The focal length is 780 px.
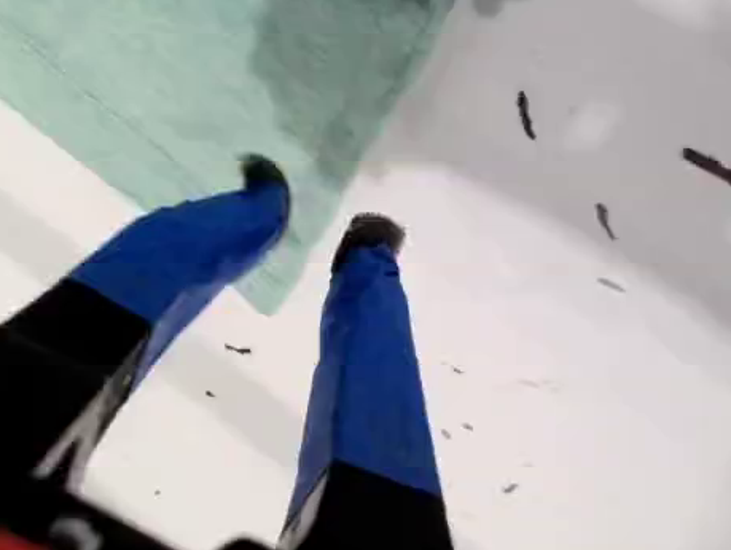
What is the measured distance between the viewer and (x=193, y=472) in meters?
0.347

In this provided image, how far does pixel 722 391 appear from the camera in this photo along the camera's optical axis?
0.206m

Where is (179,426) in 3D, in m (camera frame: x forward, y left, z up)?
(0.333, 0.081, -0.066)

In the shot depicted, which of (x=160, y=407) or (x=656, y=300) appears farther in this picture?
(x=160, y=407)

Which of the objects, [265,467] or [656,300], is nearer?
[656,300]

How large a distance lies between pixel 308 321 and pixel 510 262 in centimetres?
7.8

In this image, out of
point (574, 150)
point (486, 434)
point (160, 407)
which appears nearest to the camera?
point (574, 150)

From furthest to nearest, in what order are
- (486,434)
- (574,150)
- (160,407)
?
1. (160,407)
2. (486,434)
3. (574,150)

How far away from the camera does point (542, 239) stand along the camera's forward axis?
0.208 metres

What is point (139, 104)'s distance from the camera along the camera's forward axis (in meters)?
0.248

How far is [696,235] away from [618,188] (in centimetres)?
2.1

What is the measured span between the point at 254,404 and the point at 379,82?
0.146 metres

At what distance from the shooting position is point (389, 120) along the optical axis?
212mm

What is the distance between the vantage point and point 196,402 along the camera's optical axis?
318mm

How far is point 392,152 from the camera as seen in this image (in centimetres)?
21.7

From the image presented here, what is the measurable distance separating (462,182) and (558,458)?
94 mm

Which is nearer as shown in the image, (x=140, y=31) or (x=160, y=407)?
(x=140, y=31)

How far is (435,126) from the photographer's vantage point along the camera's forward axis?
20.7 centimetres

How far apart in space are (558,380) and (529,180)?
0.204 ft

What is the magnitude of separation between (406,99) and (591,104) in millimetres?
47

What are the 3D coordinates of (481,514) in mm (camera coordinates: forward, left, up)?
(271, -40, -83)

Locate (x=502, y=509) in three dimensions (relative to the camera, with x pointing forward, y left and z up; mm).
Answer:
(265, -47, -80)

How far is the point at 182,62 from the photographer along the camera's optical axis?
230 mm
